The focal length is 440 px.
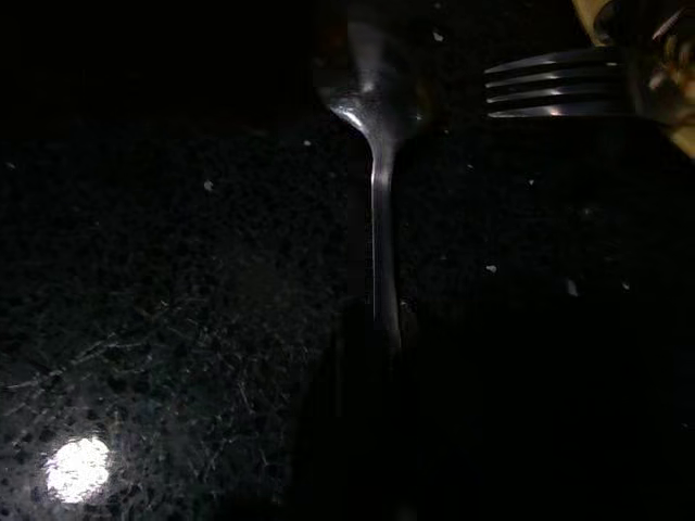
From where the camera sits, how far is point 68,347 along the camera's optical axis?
102 mm

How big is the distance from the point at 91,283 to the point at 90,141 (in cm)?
3.9

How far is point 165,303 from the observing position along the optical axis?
0.108 metres

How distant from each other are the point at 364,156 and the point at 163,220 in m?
0.056

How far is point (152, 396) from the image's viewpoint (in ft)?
0.334

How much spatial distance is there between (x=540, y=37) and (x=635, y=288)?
8.7 centimetres

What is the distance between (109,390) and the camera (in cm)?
10.1

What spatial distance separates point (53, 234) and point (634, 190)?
163 mm

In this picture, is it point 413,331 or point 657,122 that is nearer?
point 413,331

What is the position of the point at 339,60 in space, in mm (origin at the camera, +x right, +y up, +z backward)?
(-2, 54, -126)

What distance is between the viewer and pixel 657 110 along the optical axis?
0.127 m

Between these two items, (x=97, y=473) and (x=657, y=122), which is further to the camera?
(x=657, y=122)

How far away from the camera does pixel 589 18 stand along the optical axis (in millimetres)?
140

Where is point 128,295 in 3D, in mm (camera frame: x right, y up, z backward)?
(-54, -11, -108)

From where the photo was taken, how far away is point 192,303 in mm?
109

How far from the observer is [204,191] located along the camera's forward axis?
11.8 centimetres

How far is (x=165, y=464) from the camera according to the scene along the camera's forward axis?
9.8 centimetres

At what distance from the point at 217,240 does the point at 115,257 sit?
2.5cm

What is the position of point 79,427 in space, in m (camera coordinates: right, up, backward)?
(-0.060, -0.040, -0.098)

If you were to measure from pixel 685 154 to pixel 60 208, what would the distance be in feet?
0.595
